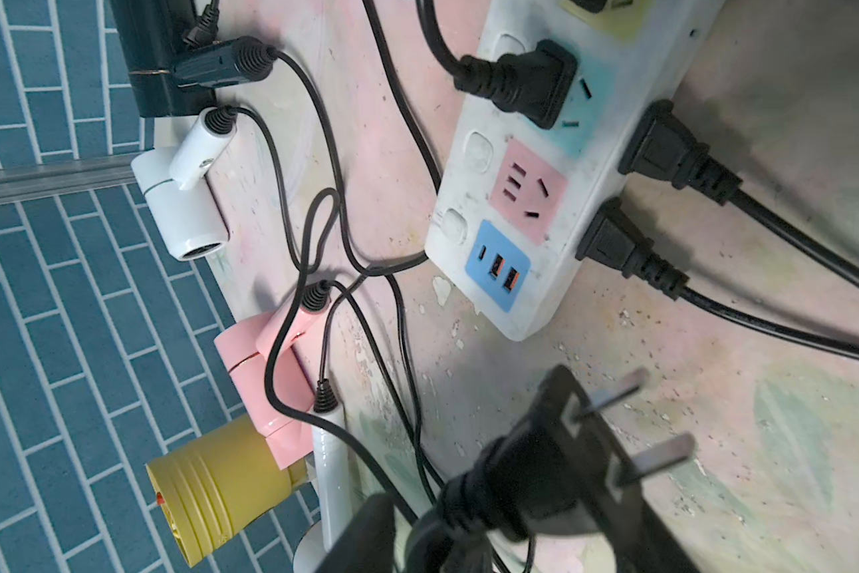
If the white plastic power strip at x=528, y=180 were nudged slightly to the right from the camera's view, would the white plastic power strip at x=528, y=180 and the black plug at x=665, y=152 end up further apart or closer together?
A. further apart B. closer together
B.
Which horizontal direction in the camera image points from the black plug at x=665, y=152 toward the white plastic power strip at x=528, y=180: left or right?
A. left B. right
A.
